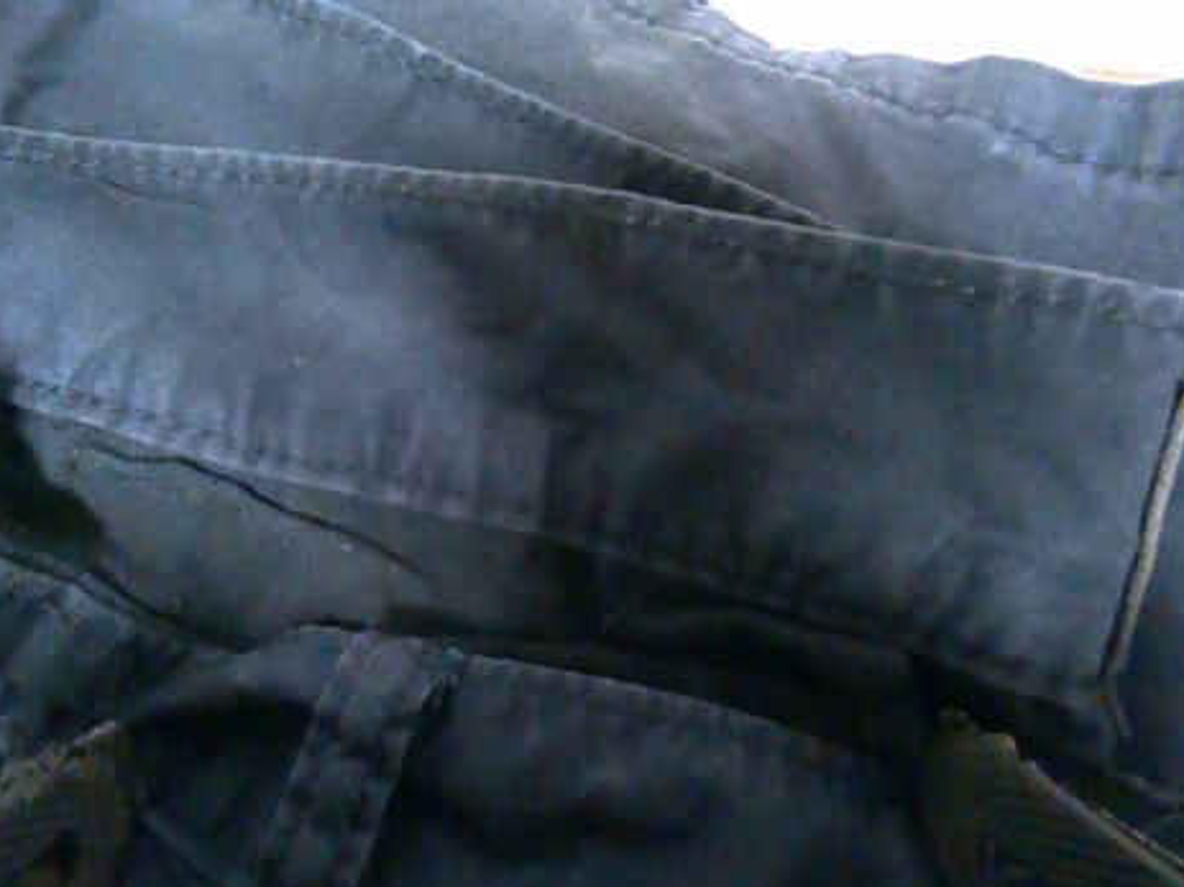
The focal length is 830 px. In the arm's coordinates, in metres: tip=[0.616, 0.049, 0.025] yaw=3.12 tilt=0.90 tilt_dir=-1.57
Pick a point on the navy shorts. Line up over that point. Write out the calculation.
Navy shorts: pixel (551, 384)
Going straight down, the gripper lands at: (523, 756)
Gap right in the image ≈ 0.003 m
Gap up in the image ≈ 0.052 m
Image right, in the arm's axes = (cos(yaw), sin(yaw)) = (cos(3.12), sin(3.12)) = (-1.000, 0.022)
Image up, in the arm's axes = (-sin(yaw), cos(yaw)) = (-0.022, -1.000)
Move = gap right × image right + gap up × image up = 0.003 × (-1.000, 0.022) + 0.052 × (-0.022, -1.000) = (-0.004, -0.052) m
Target = tip + move = (0.616, 0.049) + (-0.004, -0.052) = (0.612, -0.003) m
Length of the move = √((-0.004)² + (-0.052)²) = 0.052 m
Lined up to begin with (within 0.02 m)? 0.052 ≥ 0.02, so no
